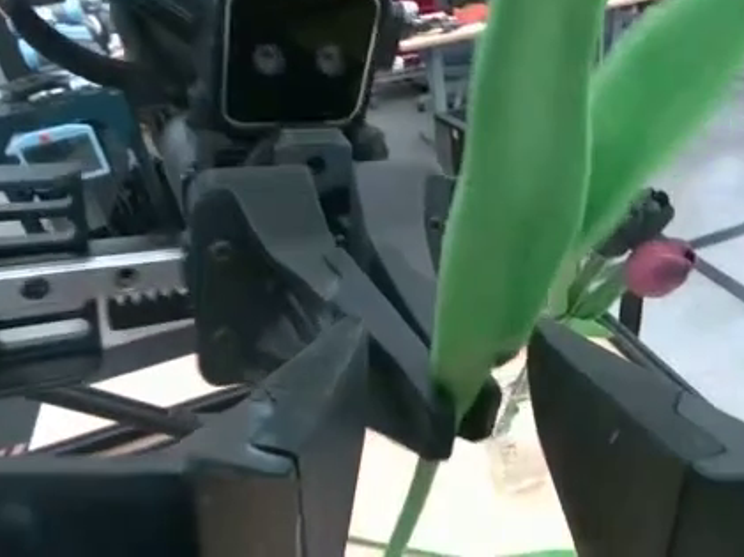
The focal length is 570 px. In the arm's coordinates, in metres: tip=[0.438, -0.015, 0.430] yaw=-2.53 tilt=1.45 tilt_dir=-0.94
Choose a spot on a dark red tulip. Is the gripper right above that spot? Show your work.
Dark red tulip: pixel (661, 259)
Where the gripper would land: (452, 351)
Offset right in the image: about 0.134 m
Offset up in the image: about 0.217 m
Image right, in the arm's axes = (cos(yaw), sin(yaw)) = (cos(-2.53), sin(-2.53)) = (-0.819, -0.574)
Image up, in the arm's axes = (-sin(yaw), cos(yaw)) = (0.574, -0.819)
Move = offset right * image right + offset up * image up = 0.134 * (-0.819, -0.574) + 0.217 * (0.574, -0.819) = (0.015, -0.255) m
Goal = tip + move = (0.438, -0.015) + (0.015, -0.255) = (0.453, -0.270) m
Length of the move = sqrt(0.015^2 + (-0.255)^2) = 0.255 m
Lined up (within 0.02 m)? 0.255 >= 0.02, so no
